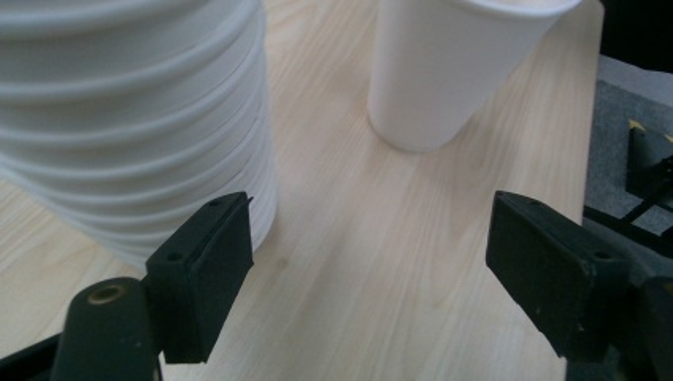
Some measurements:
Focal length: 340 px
From this vantage point, how far off is the single cup at (453, 64) in cm? That's 15.3 cm.
So how far is the point at (621, 300) from the single cup at (453, 64) in cm? 11.7 cm
Let me know the depth of the point at (461, 348). [cm] That's 16.8 cm.
closest to cam between the point at (621, 300) and the point at (169, 203)? It looks like the point at (621, 300) is nearer.
Say the depth of the point at (497, 284). [cm] Around 18.7 cm.
Please tell me the depth of the point at (521, 334) as seen from the camera. [cm] Its depth is about 17.5 cm.
